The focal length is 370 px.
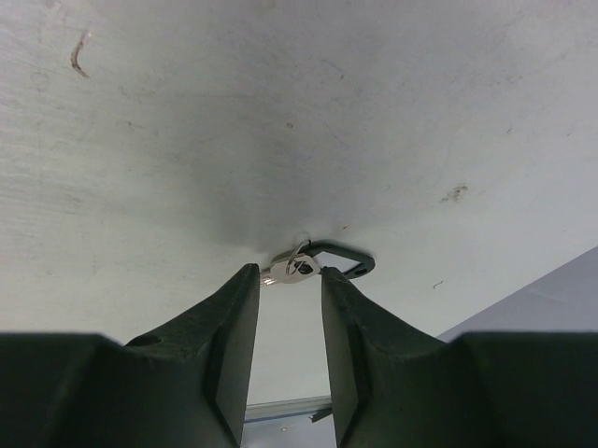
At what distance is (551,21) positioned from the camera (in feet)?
0.34

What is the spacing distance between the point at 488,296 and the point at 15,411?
0.32 m

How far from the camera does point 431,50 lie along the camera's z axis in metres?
0.10

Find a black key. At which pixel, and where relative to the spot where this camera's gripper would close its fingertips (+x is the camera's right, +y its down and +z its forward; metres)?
[313, 264], offset (0.010, 0.001, 0.022)

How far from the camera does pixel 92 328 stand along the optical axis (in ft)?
0.57

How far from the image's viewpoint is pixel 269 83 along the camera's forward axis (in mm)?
96

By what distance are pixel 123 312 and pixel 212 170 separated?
9.8 centimetres

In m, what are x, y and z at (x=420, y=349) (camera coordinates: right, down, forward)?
(0.013, 0.014, 0.040)

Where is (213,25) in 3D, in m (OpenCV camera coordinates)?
(-0.019, -0.044, 0.081)

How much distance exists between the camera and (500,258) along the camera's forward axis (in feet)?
0.77

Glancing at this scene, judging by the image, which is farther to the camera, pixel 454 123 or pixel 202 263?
pixel 202 263

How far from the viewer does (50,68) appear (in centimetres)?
7.9

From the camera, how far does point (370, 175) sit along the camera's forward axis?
137mm

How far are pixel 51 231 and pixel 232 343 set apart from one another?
79 mm

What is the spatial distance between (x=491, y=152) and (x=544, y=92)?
0.088 ft

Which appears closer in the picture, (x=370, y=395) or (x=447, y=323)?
(x=370, y=395)

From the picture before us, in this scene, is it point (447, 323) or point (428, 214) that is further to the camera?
point (447, 323)

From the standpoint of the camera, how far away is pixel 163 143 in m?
0.10
